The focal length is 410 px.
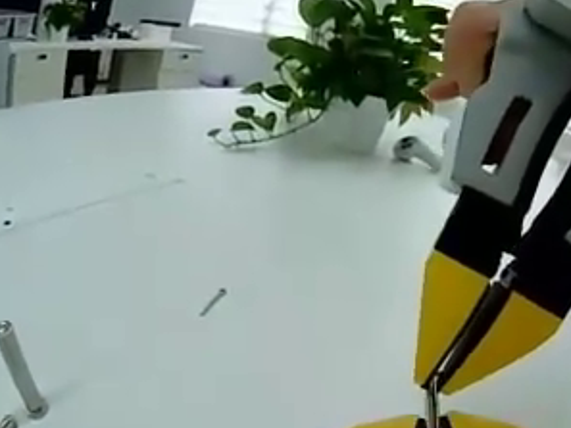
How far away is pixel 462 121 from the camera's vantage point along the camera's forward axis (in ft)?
0.377

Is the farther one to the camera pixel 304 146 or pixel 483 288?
pixel 304 146

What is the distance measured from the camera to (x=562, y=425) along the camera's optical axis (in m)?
0.223

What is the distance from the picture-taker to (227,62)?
354.5cm

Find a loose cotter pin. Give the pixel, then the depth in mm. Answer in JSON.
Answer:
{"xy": [212, 300], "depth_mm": 334}

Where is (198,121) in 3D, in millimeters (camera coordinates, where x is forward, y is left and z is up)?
(866, 198, 197)

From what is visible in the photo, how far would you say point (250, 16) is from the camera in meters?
3.345

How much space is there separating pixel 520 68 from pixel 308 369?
239 mm

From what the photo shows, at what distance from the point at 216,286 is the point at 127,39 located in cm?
360.8

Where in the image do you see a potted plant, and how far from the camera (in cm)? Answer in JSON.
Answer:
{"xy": [352, 60], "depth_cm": 71.6}

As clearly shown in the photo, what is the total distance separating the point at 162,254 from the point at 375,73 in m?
0.527

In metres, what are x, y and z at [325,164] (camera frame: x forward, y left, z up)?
(0.742, -0.073, 0.091)

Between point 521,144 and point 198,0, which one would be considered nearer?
point 521,144

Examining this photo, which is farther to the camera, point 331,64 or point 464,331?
point 331,64

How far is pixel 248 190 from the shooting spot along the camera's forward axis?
56.1 centimetres

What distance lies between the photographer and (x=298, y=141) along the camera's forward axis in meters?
0.859

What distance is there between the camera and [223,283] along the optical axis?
360 mm

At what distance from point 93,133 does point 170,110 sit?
27.4 cm

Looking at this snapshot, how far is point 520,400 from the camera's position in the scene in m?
0.251
